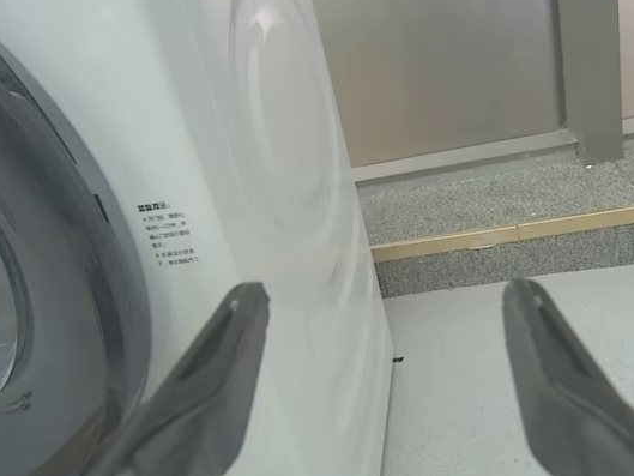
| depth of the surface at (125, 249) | 0.43 m |
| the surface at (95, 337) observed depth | 0.44 m |
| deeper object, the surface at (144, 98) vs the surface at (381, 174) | the surface at (381, 174) |
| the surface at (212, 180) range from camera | 0.42 m |
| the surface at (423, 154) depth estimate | 1.38 m |
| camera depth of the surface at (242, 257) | 0.45 m |
